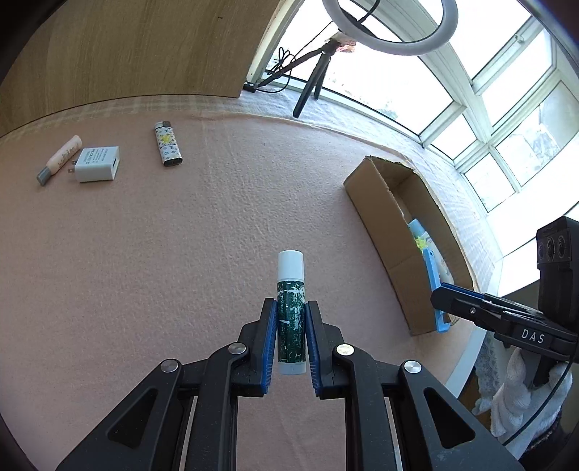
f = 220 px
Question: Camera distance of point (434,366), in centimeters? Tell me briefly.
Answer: Around 25.0 centimetres.

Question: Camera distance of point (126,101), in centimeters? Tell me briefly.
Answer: Around 22.6 centimetres.

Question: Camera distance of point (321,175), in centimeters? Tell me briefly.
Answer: Around 32.2 centimetres.

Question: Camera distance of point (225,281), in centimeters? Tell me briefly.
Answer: Around 18.6 centimetres.

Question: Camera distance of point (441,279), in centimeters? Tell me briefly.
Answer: Around 31.1 centimetres.

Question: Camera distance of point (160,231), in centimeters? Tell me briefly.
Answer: Around 17.7 centimetres.

